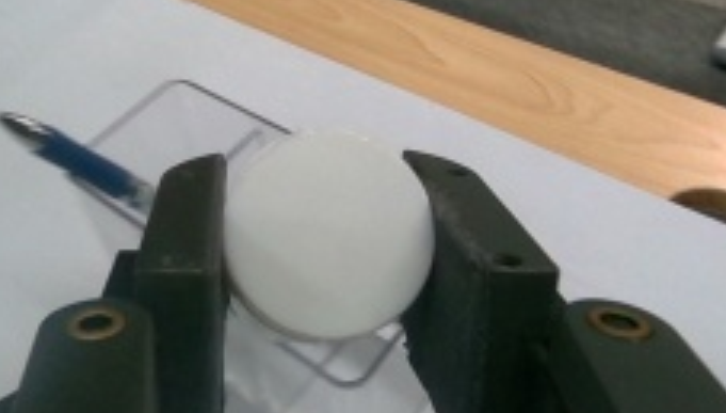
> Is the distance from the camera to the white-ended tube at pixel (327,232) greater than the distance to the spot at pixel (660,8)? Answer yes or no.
No.
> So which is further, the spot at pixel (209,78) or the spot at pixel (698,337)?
The spot at pixel (209,78).
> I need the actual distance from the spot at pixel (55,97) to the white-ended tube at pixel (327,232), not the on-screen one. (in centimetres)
37.8 centimeters.
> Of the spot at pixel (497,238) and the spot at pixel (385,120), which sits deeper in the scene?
The spot at pixel (385,120).
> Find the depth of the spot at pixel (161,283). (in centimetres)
7.2 centimeters.
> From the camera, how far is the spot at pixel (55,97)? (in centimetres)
41.1 centimeters.
